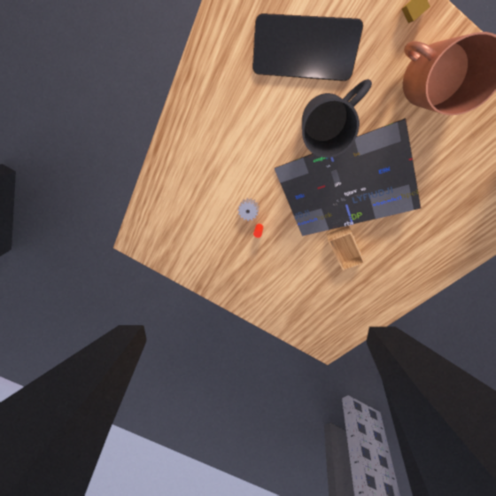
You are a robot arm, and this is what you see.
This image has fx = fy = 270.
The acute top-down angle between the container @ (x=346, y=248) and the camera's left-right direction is 59°.
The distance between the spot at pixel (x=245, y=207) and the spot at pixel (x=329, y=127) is 8.1 inches.
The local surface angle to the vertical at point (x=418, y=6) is 90°.
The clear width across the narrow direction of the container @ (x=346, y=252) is 1.6 inches.
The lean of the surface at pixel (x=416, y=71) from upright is 0°.
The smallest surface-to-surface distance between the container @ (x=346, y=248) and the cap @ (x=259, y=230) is 5.3 inches.
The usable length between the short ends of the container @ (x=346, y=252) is 3.0 inches.
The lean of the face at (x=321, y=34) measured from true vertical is 90°.
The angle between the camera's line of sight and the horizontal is 56°.
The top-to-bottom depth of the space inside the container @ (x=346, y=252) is 1.0 inches.
